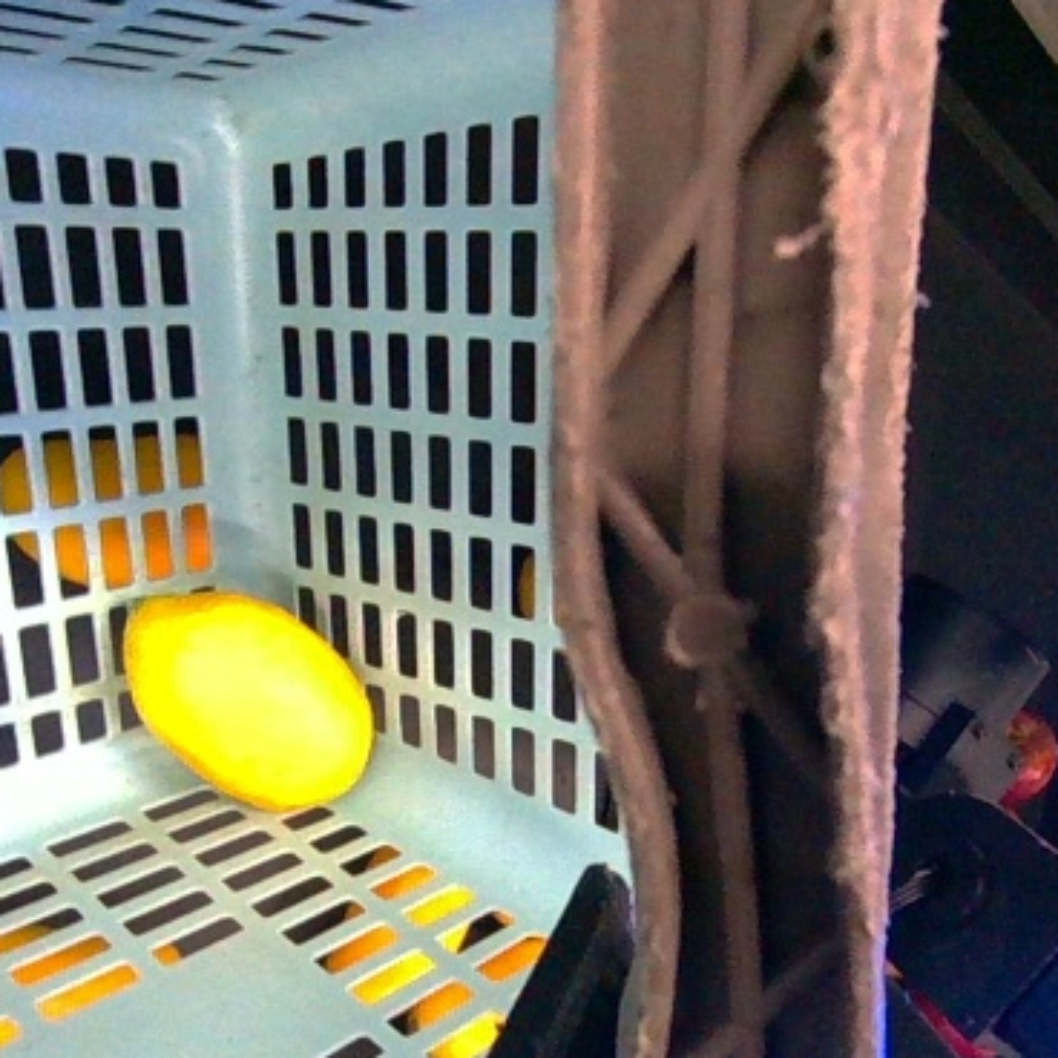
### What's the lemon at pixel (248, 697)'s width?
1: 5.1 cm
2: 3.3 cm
1

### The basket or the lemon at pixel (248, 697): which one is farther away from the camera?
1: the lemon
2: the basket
1

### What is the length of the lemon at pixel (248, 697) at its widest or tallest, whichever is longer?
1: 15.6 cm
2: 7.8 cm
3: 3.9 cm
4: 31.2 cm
2

